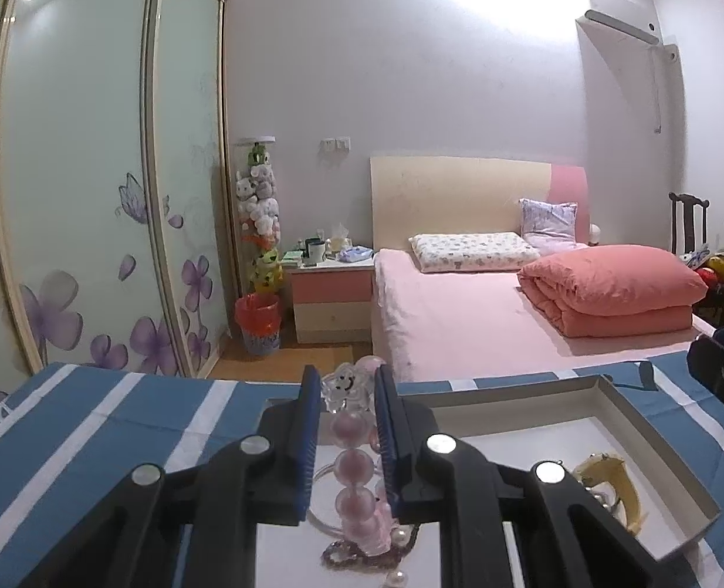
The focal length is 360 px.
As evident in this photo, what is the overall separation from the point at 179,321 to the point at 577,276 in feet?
5.16

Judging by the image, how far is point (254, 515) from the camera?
2.44 inches

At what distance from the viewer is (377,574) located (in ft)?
0.55

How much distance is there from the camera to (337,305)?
1.94 metres

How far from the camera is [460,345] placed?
1.07m

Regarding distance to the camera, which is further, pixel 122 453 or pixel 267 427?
pixel 122 453

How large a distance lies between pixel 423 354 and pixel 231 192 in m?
1.59

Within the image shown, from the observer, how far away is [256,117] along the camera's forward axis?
193.8 cm

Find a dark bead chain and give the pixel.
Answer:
(349, 554)

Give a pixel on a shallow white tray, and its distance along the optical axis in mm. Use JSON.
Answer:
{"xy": [637, 422], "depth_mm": 232}

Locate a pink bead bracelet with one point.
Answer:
(354,469)

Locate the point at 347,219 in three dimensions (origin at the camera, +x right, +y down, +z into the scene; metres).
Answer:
(-0.085, -0.448, 2.146)

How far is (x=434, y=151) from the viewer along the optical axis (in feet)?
6.62

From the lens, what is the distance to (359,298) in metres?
1.93

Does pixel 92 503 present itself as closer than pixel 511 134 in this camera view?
Yes

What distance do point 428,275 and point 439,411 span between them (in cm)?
143.3

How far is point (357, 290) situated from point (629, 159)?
2241 millimetres

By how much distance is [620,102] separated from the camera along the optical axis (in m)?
1.86

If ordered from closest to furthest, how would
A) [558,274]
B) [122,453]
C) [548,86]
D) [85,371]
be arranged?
[122,453] < [85,371] < [558,274] < [548,86]

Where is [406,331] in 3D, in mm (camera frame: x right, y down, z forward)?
(147, 123, 1188)
